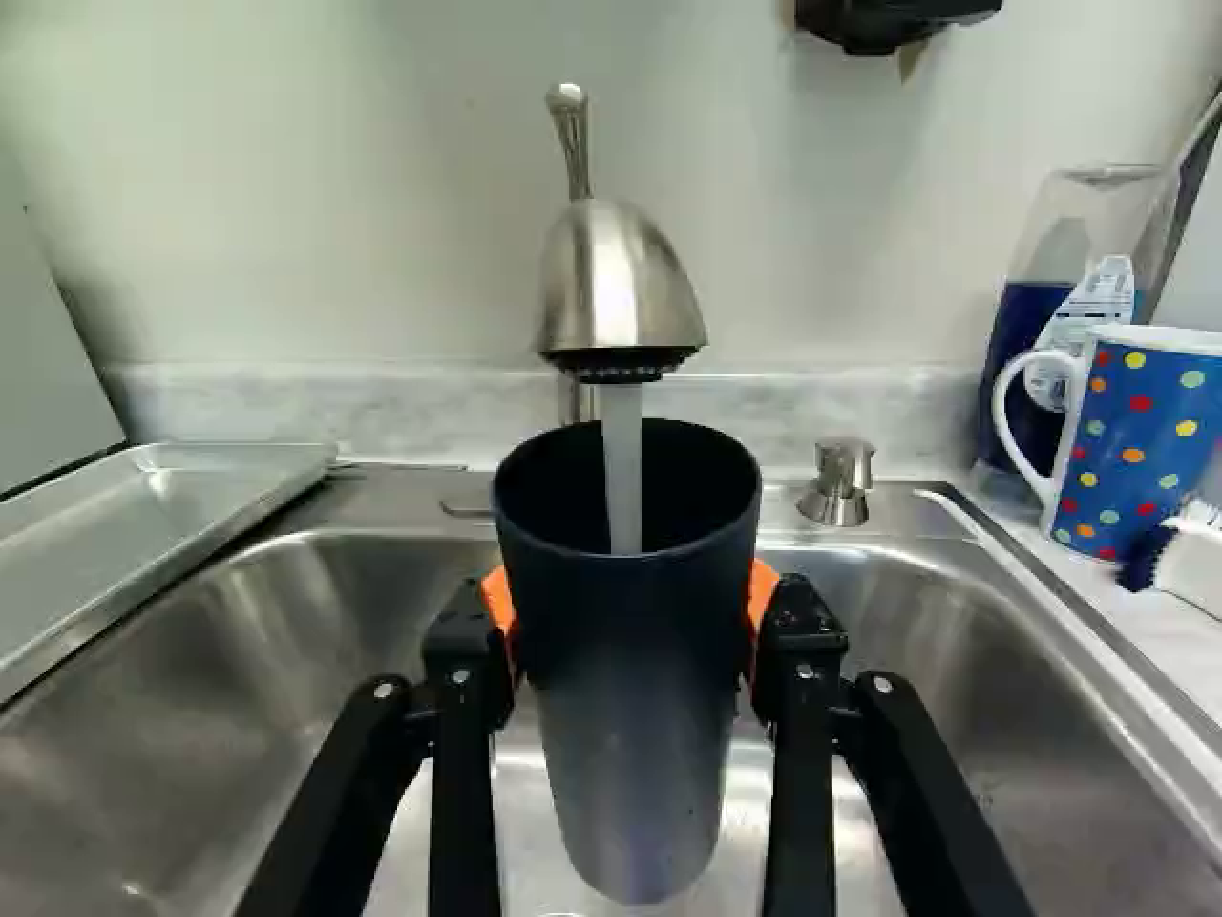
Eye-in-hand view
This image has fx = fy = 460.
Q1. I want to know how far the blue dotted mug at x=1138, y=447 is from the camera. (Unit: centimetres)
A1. 27.4 centimetres.

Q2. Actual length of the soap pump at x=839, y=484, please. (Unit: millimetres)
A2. 66 millimetres.

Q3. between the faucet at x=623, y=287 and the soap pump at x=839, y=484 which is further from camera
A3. The soap pump.

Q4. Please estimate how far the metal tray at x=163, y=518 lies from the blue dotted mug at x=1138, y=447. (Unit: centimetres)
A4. 72.2 centimetres.

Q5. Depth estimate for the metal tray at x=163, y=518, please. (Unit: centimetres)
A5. 38.5 centimetres.

